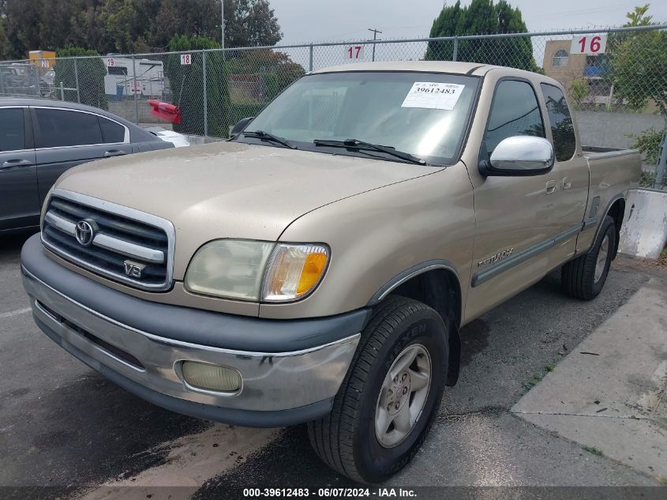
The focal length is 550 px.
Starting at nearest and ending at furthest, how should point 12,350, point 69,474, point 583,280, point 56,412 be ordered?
1. point 69,474
2. point 56,412
3. point 12,350
4. point 583,280

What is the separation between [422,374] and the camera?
8.62 feet

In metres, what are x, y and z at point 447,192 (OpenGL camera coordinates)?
(0.54, 0.28, -2.62)

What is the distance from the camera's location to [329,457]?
7.56 feet

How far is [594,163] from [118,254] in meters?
3.61

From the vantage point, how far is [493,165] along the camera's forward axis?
112 inches

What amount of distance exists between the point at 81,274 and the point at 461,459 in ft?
6.62

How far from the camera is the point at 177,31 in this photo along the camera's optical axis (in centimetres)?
4838

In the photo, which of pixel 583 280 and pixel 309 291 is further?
pixel 583 280

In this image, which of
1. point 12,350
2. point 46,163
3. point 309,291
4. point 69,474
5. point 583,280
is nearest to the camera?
point 309,291

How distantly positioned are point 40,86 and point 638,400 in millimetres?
18563

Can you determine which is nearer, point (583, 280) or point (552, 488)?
point (552, 488)

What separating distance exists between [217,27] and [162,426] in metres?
54.1

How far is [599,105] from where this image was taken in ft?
24.4

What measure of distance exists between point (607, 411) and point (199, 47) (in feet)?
65.4

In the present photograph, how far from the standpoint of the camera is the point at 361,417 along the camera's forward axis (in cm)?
220

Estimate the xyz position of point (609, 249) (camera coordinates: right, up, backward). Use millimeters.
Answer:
(2626, 8, -5211)

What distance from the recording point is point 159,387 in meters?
2.10

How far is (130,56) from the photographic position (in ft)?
42.1

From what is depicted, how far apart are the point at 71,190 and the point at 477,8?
14.8m

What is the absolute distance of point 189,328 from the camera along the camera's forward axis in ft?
6.48

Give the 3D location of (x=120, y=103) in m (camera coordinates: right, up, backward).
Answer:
(-6.17, 4.23, -15.88)

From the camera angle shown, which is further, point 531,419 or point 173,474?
point 531,419
